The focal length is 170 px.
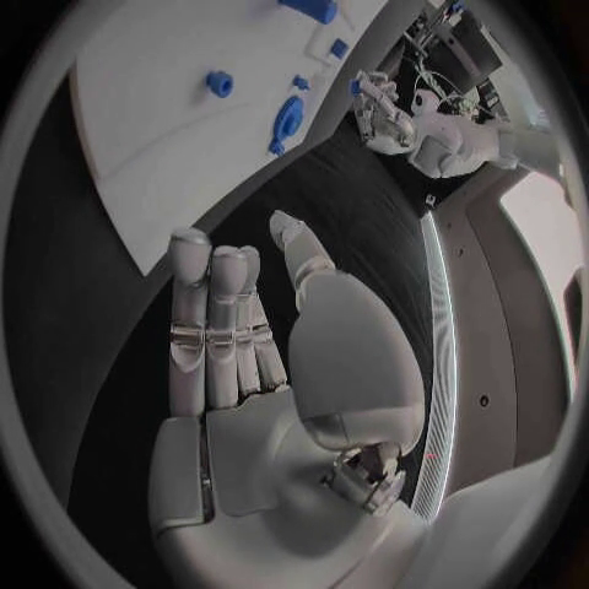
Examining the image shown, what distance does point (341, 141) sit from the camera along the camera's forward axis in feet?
4.976

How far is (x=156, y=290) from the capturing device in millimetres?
178

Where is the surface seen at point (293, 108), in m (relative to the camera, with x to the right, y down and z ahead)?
(0.005, -0.203, 0.171)

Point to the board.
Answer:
(146, 136)

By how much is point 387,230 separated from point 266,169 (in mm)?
1545

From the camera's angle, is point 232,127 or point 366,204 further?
point 366,204

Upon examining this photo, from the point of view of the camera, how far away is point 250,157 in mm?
195

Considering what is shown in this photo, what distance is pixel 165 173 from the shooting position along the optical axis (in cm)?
9.5

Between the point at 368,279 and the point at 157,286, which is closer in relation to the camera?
the point at 157,286

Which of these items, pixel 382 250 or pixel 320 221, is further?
pixel 382 250

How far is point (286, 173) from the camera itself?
0.937m

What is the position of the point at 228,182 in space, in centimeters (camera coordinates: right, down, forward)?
(-8.0, -11.7, 18.7)

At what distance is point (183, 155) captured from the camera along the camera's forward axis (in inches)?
3.96

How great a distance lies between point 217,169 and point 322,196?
3.390 ft

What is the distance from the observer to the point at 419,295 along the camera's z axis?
148.2 centimetres

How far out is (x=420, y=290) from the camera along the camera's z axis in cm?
152.9

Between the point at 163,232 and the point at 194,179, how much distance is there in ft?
0.171

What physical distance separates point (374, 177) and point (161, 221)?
2206 millimetres
